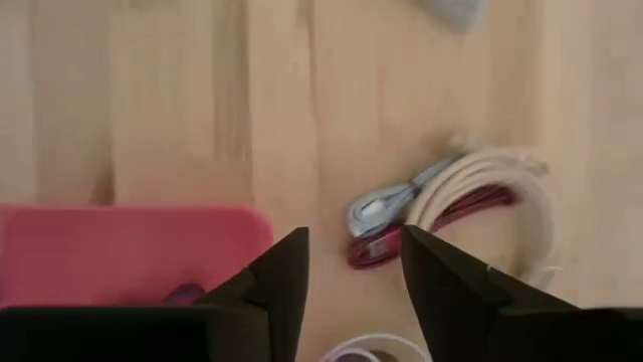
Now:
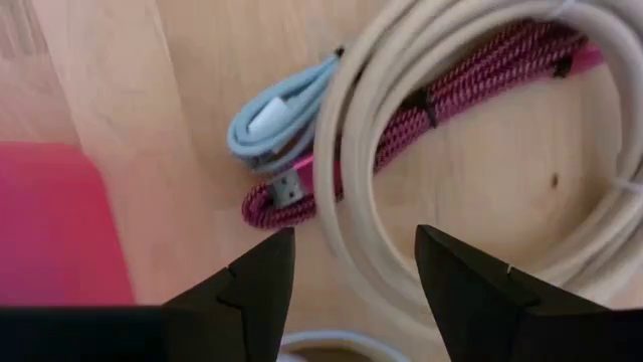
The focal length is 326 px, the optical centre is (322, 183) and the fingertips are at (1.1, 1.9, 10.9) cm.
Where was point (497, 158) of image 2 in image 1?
[476, 244]
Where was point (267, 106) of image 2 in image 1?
[373, 202]
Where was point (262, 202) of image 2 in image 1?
[361, 253]
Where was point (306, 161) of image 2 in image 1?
[391, 234]
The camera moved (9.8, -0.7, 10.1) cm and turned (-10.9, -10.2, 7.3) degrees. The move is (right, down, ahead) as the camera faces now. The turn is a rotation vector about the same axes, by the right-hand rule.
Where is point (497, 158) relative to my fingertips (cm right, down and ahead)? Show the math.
Same point in image 1: (476, 244)
Lens distortion: small
With the camera's turn undone = (476, 244) rotated by (10.9, 10.2, -7.3) degrees = (555, 159)
Parallax in x = 555 − 497 = 58 px
Pixels from centre = 555 − 322 = 233 px
Depth = (focal length × move right − pixels from centre × move ahead) / parallax = (326 × 9.8 − 233 × 10.1) / 58 = (3194.8 − 2353.3) / 58 = 841.5 / 58 = 14.5 cm
Right of the camera = (x − centre x) × depth / focal length = (497 − 322) × 14.5 / 326 = 7.8 cm
Down from the camera = (y − centre y) × depth / focal length = (158 − 183) × 14.5 / 326 = -1.1 cm
Offset = (right, down, depth) − fingertips = (7.8, -1.1, 14.5) − (1.1, 1.9, 10.9) = (6.7, -3.0, 3.6) cm
Between the fingers? no
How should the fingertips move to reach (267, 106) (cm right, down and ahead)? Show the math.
Same point in image 1: (373, 202)
Lens distortion: small
With the camera's turn undone = (373, 202) rotated by (10.9, 10.2, -7.3) degrees = (434, 128)
Parallax in x = 434 − 267 = 167 px
Pixels from centre = 434 − 322 = 112 px
Depth = (focal length × move right − pixels from centre × move ahead) / parallax = (326 × 9.8 − 112 × 10.1) / 167 = (3194.8 − 1131.2) / 167 = 2063.6 / 167 = 12.4 cm
Right of the camera = (x − centre x) × depth / focal length = (267 − 322) × 12.4 / 326 = -2.1 cm
Down from the camera = (y − centre y) × depth / focal length = (106 − 183) × 12.4 / 326 = -2.9 cm
Offset = (right, down, depth) − fingertips = (-2.1, -2.9, 12.4) − (1.1, 1.9, 10.9) = (-3.2, -4.8, 1.5) cm
Between the fingers? no
